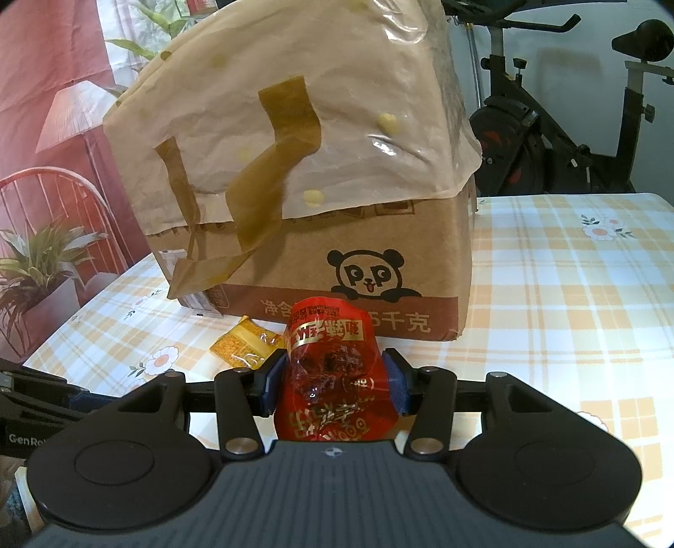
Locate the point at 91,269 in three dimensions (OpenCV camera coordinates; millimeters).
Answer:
(-494, -18, 504)

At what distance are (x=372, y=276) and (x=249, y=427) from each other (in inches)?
4.96

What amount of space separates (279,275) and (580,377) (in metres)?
0.199

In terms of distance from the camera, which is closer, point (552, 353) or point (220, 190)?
point (552, 353)

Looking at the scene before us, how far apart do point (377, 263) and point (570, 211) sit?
271 millimetres

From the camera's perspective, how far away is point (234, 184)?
138 millimetres

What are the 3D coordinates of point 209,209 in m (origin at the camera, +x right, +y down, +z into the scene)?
(-0.084, -0.047, 0.199)

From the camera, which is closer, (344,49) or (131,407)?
(131,407)

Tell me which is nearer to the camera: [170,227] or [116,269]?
[170,227]

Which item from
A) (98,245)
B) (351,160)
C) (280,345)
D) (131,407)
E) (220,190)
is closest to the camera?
(131,407)

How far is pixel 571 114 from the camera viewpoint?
0.873m

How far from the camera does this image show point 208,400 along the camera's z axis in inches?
3.40

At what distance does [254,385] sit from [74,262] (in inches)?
24.45

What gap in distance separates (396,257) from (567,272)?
153mm

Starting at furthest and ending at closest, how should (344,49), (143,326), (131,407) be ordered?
1. (143,326)
2. (344,49)
3. (131,407)

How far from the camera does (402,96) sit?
0.114m

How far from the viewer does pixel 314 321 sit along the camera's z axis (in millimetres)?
133

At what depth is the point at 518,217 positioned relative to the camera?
0.968 ft

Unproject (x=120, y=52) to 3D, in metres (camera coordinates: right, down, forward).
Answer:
(-0.486, -0.513, 0.449)

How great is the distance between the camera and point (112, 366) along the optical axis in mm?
259

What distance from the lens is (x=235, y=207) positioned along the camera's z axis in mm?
147

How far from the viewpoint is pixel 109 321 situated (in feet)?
1.158

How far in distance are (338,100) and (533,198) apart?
0.322 meters
